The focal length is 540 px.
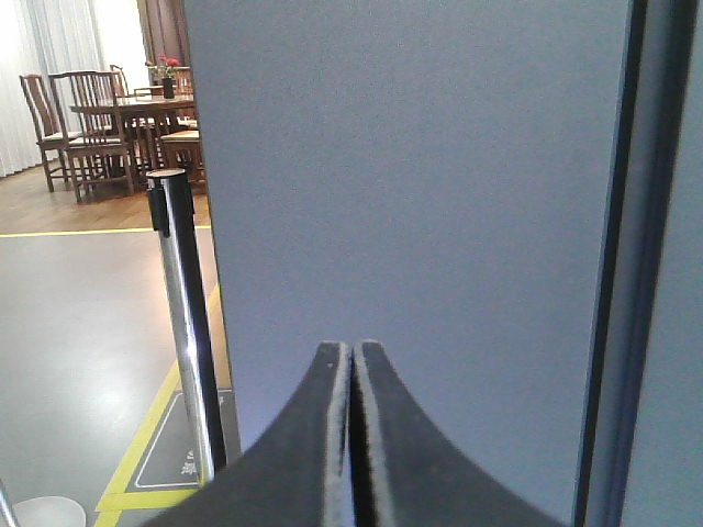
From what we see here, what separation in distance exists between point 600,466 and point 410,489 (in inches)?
26.93

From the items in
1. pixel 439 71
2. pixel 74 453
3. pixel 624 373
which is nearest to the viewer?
pixel 439 71

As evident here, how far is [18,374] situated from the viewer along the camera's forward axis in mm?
2053

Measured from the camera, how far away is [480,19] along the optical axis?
454 millimetres

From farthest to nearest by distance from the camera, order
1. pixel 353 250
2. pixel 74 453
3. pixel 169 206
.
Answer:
pixel 74 453
pixel 169 206
pixel 353 250

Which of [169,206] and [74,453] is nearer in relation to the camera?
[169,206]

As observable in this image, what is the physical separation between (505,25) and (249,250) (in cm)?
29.9

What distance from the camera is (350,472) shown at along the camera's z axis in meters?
0.087

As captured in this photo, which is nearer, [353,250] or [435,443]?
[435,443]

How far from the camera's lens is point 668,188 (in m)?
0.492

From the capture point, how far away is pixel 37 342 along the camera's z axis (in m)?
2.276

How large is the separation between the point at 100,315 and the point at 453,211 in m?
2.287

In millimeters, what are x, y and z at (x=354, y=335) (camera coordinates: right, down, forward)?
(12, 88, 556)

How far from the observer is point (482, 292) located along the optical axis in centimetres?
54.2

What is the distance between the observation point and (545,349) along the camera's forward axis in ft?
1.859

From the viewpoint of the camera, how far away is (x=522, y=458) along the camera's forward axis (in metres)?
0.612

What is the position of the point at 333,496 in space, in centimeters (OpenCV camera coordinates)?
(-0.1, 2.8, 6.3)

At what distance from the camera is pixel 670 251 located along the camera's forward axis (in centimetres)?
51.0

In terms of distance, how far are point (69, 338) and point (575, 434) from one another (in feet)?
7.098

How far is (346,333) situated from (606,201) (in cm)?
27.8

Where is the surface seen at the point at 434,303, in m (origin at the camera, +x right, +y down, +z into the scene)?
(0.092, 0.054, 0.545)

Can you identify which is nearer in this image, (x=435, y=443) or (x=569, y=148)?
(x=435, y=443)

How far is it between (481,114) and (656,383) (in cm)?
33.2
